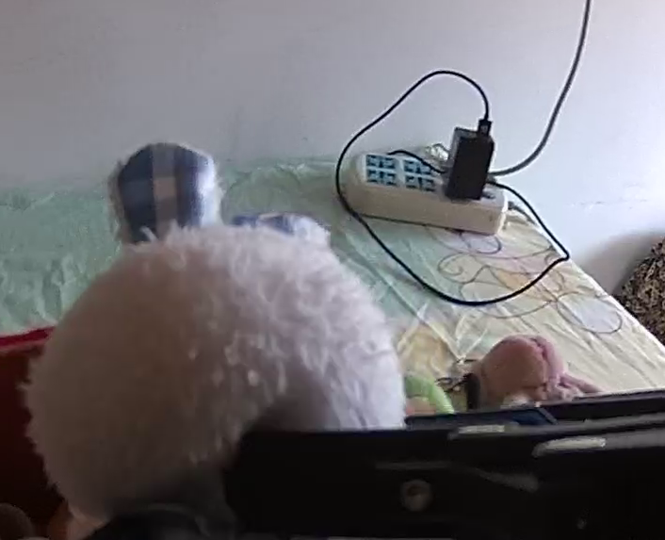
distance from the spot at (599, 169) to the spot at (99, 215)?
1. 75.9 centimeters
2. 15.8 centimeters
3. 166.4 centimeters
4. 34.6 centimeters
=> 1. 75.9 centimeters
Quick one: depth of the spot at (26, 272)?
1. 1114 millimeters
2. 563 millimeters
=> 2. 563 millimeters
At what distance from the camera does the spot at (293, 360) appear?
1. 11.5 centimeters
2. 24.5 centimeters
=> 1. 11.5 centimeters
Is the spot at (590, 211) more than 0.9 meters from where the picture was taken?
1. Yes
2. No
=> 1. Yes
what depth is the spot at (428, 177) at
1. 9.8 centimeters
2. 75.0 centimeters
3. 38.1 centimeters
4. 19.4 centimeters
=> 2. 75.0 centimeters
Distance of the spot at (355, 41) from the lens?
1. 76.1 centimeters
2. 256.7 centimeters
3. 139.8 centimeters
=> 1. 76.1 centimeters
